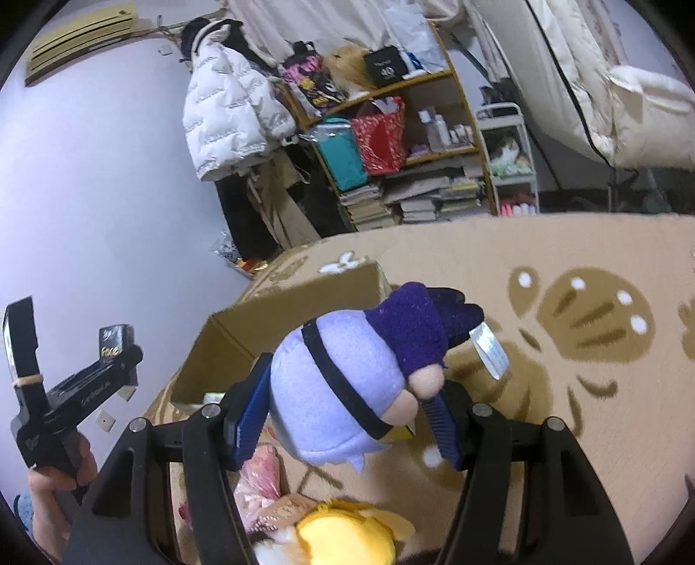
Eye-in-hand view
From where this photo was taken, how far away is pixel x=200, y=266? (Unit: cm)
122.5 cm or so.

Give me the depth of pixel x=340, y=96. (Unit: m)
Pixel x=340, y=96 sits about 0.957 m away.

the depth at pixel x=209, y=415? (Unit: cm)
7.0 cm from the camera.

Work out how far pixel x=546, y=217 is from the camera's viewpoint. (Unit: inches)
Approximately 15.0 in.

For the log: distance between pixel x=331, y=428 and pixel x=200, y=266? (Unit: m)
They're about 1.368 m apart.

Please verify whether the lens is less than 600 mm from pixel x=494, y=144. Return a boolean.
false

